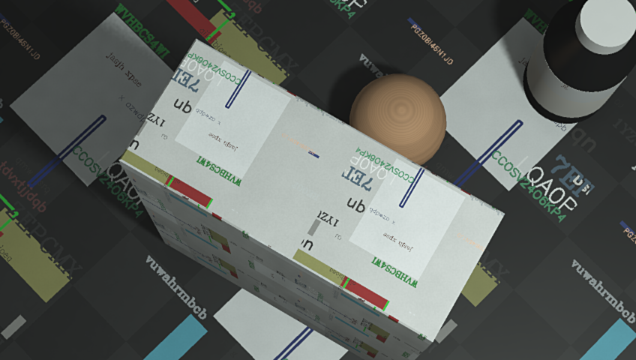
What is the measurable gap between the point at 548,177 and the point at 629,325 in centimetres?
9.9

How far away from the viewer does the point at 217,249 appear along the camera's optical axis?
0.69 meters

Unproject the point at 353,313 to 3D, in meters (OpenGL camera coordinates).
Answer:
(0.017, -0.062, -0.630)

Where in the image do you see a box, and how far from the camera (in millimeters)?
(304, 208), 586 millimeters

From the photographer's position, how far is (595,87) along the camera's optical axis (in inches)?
29.28

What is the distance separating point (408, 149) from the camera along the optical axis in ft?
2.52

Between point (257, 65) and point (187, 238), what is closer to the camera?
point (187, 238)

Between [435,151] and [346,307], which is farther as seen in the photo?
[435,151]

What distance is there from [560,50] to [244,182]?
234 millimetres

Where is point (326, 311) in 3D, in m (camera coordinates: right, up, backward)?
(0.004, -0.066, -0.678)

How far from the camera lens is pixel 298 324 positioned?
0.79 m

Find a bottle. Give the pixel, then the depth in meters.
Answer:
[581,59], 0.731 meters

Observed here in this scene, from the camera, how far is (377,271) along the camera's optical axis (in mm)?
581

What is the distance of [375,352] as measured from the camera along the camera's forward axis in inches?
28.58

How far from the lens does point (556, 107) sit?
795mm

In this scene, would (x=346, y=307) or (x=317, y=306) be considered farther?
(x=317, y=306)

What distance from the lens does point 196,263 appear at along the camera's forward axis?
79.9cm

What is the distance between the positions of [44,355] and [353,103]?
0.760ft

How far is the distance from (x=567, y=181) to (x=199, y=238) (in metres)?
0.25
